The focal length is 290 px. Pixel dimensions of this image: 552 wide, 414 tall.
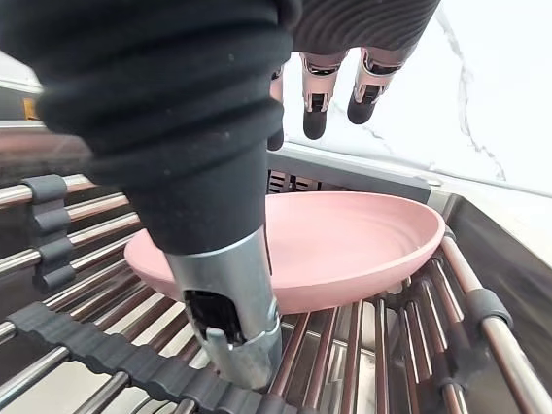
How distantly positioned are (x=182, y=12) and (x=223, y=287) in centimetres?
5.2

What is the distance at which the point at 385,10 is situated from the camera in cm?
6.3

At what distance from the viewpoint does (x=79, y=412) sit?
0.358 feet

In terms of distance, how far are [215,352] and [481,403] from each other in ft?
0.319

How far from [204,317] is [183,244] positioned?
0.021 meters

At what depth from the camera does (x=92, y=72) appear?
0.123 feet

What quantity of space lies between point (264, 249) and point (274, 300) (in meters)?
0.014

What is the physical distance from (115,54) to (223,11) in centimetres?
1.5

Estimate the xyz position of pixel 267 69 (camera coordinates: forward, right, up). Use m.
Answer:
(0.050, -0.001, 0.023)

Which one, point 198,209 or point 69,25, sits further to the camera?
point 198,209

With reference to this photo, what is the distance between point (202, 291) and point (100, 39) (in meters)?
0.046

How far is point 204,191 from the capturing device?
0.054 meters

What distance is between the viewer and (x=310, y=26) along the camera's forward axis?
0.069 metres

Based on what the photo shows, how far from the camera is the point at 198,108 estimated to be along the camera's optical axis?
0.141 feet

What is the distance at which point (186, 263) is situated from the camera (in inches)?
2.42

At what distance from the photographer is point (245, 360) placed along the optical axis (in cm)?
7.5

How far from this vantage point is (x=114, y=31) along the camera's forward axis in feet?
0.116

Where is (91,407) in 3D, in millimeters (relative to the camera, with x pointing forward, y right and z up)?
(112, -74, -81)

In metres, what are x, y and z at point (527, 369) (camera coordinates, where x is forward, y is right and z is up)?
(0.059, 0.053, -0.034)
